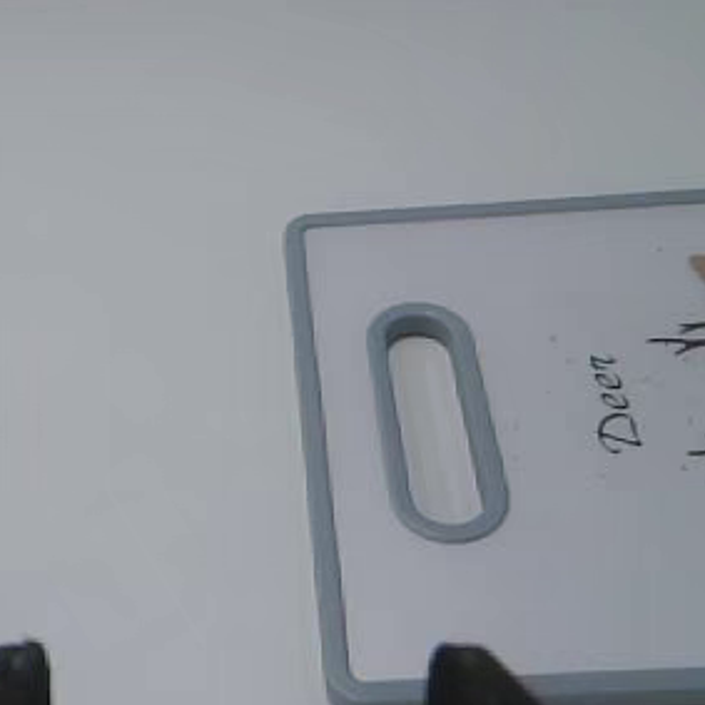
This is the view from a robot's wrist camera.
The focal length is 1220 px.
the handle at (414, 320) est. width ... 0.040 m
